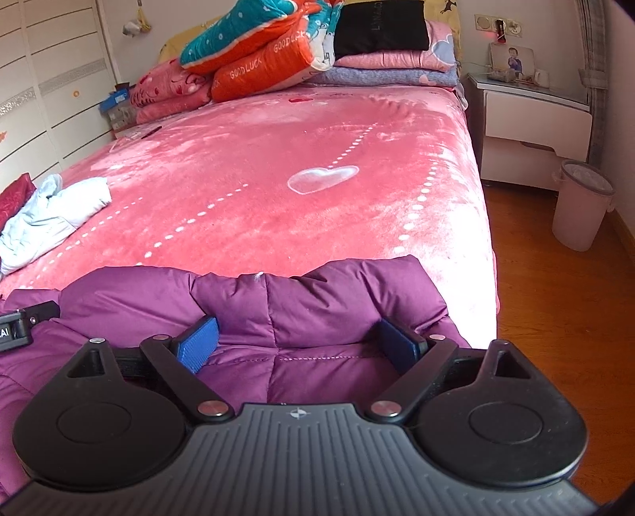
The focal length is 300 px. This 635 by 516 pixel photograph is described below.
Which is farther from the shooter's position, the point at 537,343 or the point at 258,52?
the point at 258,52

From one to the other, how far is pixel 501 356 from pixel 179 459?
90 millimetres

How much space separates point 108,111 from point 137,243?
2.359 m

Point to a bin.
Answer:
(580, 206)

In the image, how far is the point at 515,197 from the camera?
101.0cm

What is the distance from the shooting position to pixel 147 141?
0.772 m

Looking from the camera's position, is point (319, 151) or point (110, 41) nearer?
point (319, 151)

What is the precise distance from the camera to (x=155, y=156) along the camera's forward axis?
1.864ft

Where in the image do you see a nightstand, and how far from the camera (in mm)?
[532,119], 753 mm

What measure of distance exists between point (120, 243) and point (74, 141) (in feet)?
7.785

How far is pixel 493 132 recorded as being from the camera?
86.1 centimetres

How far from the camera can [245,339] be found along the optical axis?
13.7 cm

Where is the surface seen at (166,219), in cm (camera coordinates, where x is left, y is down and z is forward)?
(15.5, -4.3, 30.3)

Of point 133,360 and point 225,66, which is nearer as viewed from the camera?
point 133,360

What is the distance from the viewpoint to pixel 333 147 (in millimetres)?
403

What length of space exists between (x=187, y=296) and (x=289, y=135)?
1.383 feet

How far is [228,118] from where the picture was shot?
0.762 m

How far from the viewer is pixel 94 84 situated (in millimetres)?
1703

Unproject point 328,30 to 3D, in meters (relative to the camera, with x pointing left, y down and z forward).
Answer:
(-0.084, -0.852, 0.866)
